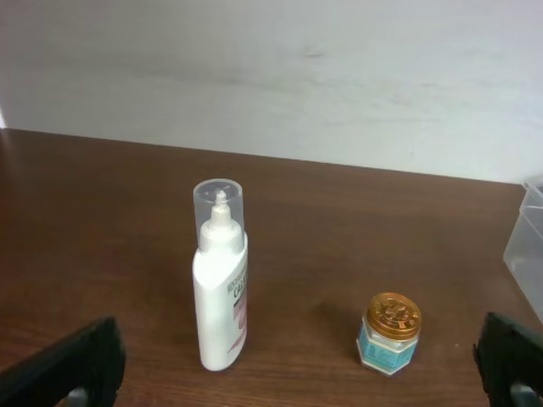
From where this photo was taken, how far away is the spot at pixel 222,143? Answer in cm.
64.3cm
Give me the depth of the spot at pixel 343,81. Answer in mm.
561mm
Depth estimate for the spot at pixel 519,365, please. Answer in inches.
2.9in
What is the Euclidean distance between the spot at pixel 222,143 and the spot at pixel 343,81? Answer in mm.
228mm
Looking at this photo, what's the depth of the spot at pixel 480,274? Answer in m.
0.383m
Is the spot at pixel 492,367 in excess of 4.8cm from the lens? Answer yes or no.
yes
